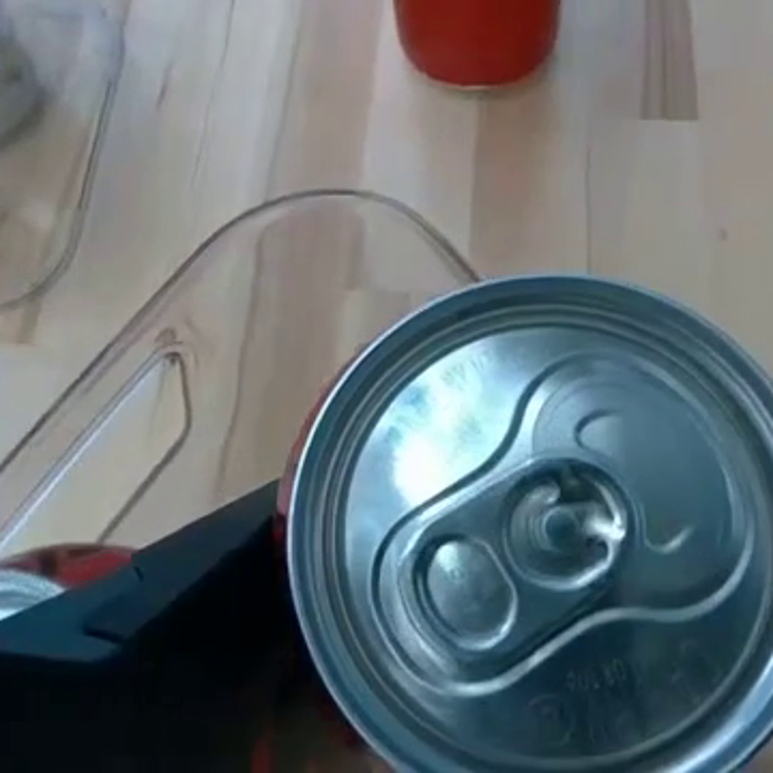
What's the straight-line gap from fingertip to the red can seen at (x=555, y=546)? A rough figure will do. That's about 1 inch.
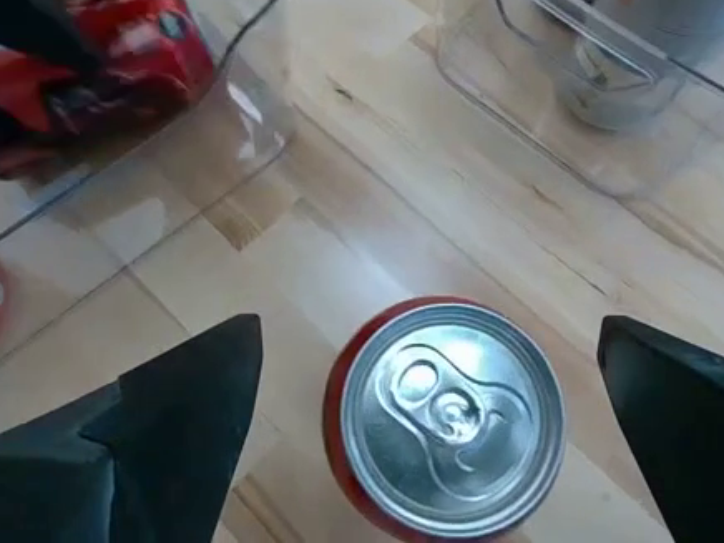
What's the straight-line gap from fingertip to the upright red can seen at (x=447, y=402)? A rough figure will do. That's about 1 inch.
